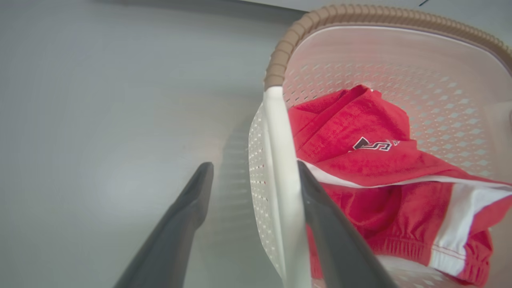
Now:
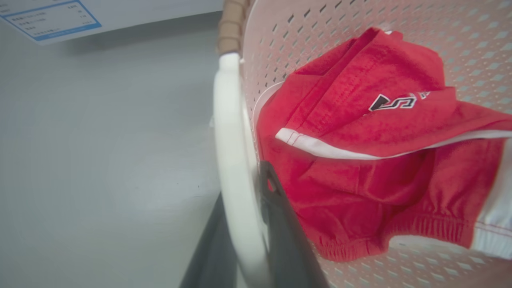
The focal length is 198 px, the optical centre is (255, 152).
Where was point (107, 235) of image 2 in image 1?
[90, 234]
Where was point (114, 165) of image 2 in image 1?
[114, 163]
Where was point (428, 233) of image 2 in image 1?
[396, 252]
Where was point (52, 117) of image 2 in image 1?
[59, 107]
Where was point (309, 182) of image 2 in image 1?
hidden
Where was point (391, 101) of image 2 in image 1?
[372, 144]
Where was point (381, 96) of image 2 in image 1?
[362, 138]
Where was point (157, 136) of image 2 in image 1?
[162, 142]
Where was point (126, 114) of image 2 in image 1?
[136, 117]
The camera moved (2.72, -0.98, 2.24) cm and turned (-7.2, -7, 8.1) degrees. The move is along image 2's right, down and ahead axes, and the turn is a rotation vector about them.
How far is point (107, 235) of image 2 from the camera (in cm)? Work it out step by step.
Same point in image 1: (90, 234)
Lens distortion: too large to triangulate
Depth by eye ≈ 21.9 cm
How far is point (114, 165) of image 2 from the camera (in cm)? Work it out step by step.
Same point in image 1: (114, 163)
Lens distortion: small
Without the rotation = (114, 163) rotated by (7.2, 7, -8.1) degrees = (149, 155)
Shift in x = 149 − 114 = 35 px
Pixels from centre = 149 − 255 = -106 px
Depth = (focal length × move right − pixels from centre × move ahead) / shift = (198 × 2.72 − (-106) × 2.24) / 35 = (538.56 − (-237.44)) / 35 = 776 / 35 = 22.2 cm
